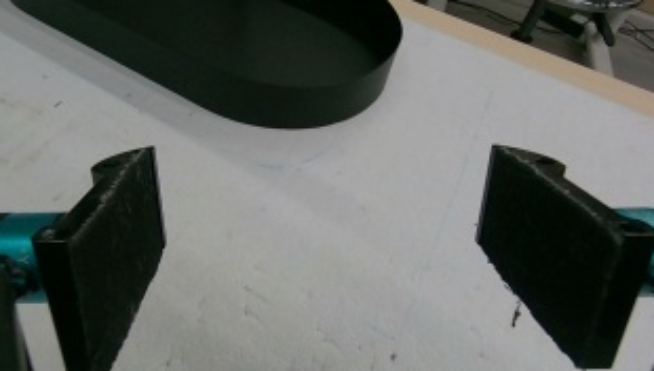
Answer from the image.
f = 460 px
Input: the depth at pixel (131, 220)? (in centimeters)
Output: approx. 8.9 cm
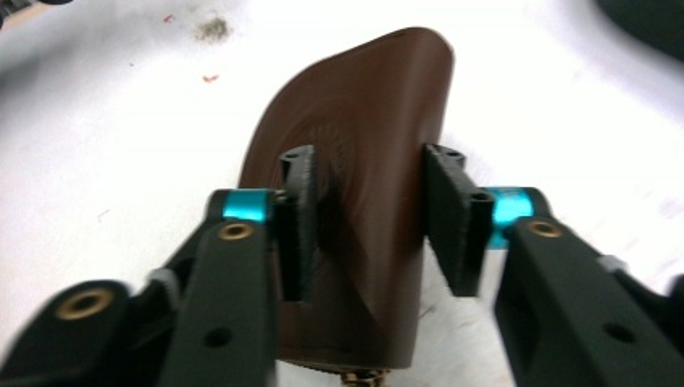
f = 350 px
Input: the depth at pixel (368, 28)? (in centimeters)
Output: approx. 22.3 cm
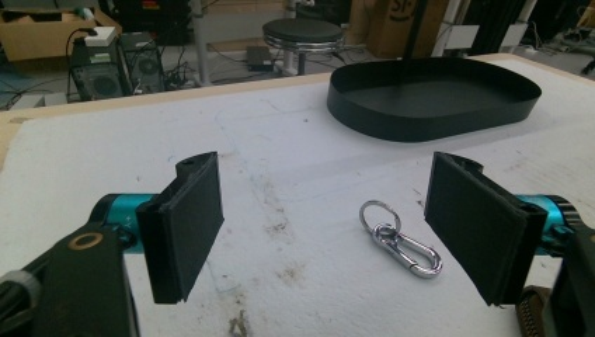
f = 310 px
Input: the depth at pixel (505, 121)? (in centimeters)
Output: approx. 36.6 cm
